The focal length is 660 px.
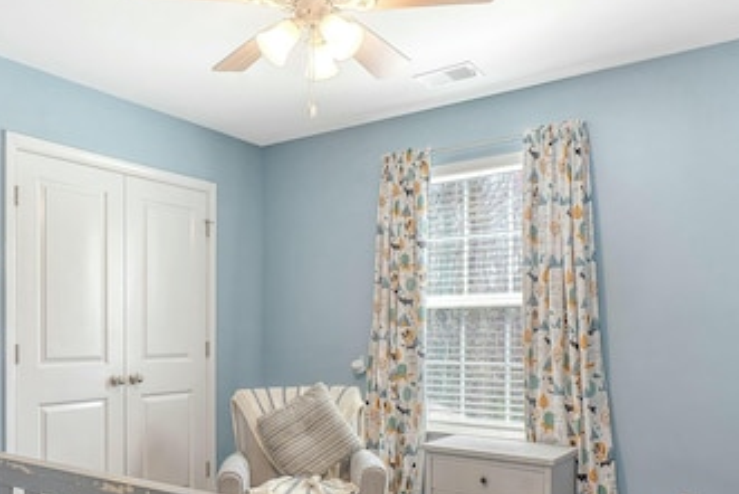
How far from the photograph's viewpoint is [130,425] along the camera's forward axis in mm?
3444

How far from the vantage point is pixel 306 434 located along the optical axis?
313 cm

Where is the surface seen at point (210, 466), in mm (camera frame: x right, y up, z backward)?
(-987, -1364, -3903)

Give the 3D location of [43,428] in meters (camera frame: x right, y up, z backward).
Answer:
(-1.59, -0.88, -3.03)

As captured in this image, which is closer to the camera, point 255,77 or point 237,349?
point 255,77

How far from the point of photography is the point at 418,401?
3.63 meters

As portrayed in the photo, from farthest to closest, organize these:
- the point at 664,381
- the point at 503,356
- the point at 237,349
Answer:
the point at 237,349
the point at 503,356
the point at 664,381

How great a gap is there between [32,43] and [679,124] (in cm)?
287

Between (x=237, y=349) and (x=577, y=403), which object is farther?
(x=237, y=349)

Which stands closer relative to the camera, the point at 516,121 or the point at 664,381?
the point at 664,381

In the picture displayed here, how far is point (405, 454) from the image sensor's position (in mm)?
3617

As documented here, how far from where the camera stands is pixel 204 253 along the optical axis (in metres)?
4.03

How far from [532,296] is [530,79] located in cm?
107

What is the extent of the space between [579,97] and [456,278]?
3.59 feet

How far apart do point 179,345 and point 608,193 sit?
246 centimetres

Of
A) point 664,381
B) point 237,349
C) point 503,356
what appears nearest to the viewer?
point 664,381

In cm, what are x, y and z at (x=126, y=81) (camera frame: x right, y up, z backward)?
(-122, 80, -337)

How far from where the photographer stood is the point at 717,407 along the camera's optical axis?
290cm

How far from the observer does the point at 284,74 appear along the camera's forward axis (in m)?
3.37

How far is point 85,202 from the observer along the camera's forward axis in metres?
3.36

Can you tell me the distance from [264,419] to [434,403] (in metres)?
1.07

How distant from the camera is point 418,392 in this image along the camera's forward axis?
11.9 ft

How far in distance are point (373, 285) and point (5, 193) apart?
6.52 ft
